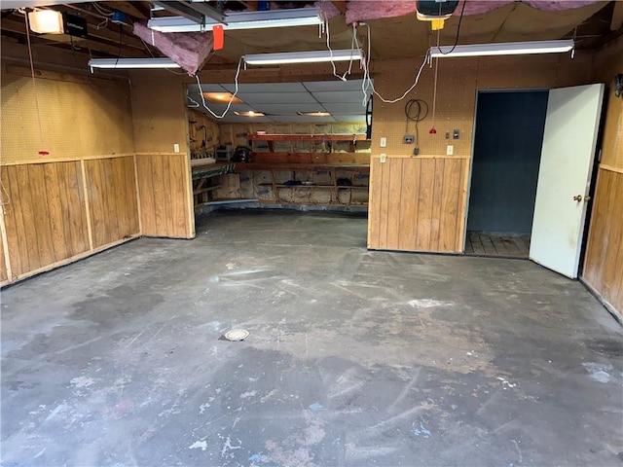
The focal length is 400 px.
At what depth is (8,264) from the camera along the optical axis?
4012 millimetres

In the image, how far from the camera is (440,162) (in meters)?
4.90

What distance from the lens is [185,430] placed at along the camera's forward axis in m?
2.06

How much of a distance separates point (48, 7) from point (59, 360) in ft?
8.93

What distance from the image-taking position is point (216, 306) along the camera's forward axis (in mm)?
3539

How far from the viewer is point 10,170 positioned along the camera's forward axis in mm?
3969

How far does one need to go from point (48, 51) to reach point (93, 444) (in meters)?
4.23

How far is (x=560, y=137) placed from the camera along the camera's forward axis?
4.30 metres

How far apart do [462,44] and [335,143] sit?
4.13 meters

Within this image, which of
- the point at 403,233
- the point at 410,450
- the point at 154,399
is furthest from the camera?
the point at 403,233

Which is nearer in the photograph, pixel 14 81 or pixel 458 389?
pixel 458 389

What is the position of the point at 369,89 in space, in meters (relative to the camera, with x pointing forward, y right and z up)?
(5.15, 0.74, 1.85)

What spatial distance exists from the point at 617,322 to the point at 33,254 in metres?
5.55

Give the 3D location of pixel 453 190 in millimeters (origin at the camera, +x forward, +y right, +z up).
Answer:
(4926, 1739, 532)

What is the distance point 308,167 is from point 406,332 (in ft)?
16.3

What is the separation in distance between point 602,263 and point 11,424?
15.0 feet

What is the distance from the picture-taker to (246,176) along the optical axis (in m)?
8.51

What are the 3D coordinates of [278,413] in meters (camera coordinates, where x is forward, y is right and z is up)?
(2.18, -0.18, -0.98)

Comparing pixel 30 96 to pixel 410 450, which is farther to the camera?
pixel 30 96

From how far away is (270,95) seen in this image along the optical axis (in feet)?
19.7

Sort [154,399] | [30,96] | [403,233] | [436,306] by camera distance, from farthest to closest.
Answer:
1. [403,233]
2. [30,96]
3. [436,306]
4. [154,399]

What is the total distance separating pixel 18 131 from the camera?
4043 millimetres

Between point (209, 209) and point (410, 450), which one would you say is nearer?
point (410, 450)
